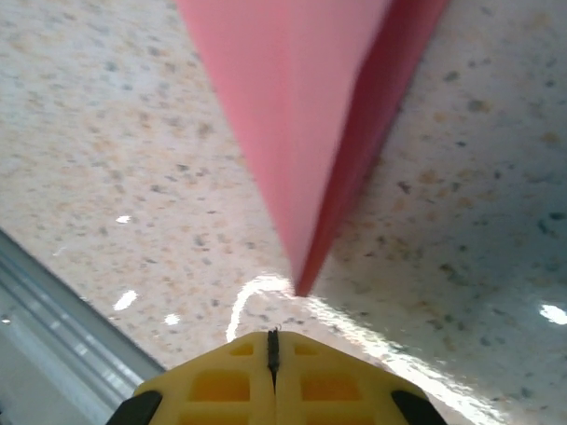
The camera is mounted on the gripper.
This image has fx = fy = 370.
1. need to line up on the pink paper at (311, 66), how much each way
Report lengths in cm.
Jog 0.6 cm right and 6.7 cm up.
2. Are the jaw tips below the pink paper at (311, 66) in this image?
Yes.
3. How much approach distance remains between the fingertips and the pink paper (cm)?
0.5 cm or so.
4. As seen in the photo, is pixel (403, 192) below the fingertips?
No.
